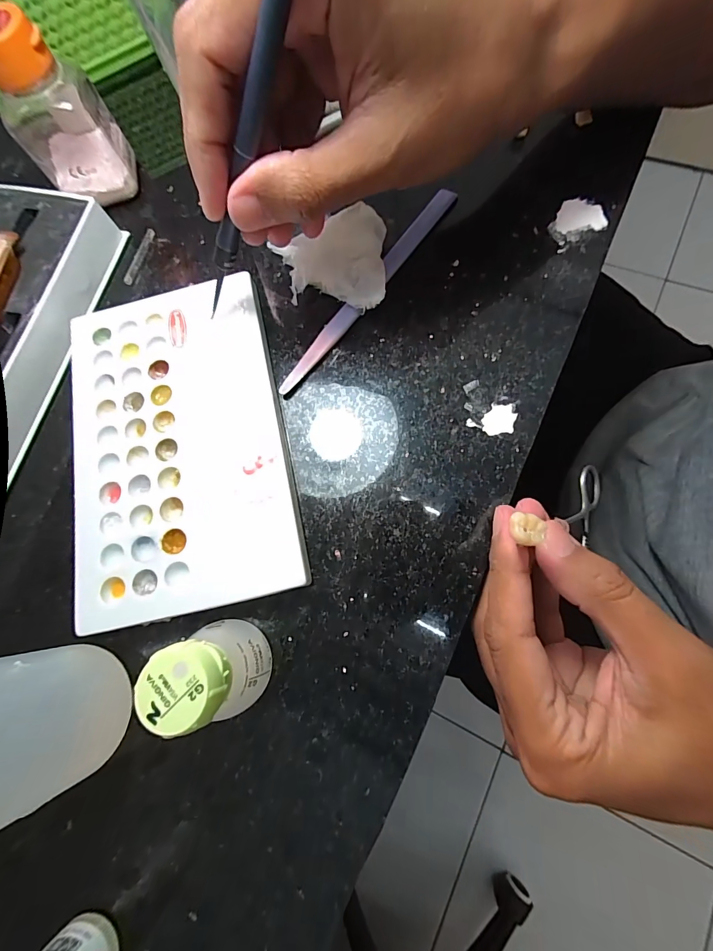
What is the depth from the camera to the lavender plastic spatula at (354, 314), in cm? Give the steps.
Opposite edges: (452, 191), (280, 396)
True size across the line of sight ≈ 13.2 cm
Apparent size = √((452 − 280)² + (396 − 191)²) = 268 px
Focal length ≈ 390 px
Distance = focal length × true size / apparent size = 390 × 13.2 / 268 = 19.2 cm
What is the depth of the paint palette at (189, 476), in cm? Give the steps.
Opposite edges: (196, 283), (194, 613)
True size across the line of sight ≈ 14.5 cm
Apparent size = √((196 − 194)² + (613 − 283)²) = 330 px
Distance = focal length × true size / apparent size = 390 × 14.5 / 330 = 17.1 cm
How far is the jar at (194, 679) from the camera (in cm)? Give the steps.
Opposite edges: (136, 715), (270, 645)
True size across the line of sight ≈ 5.2 cm
Apparent size = √((270 − 136)² + (715 − 645)²) = 151 px
Distance = focal length × true size / apparent size = 390 × 5.2 / 151 = 13.4 cm
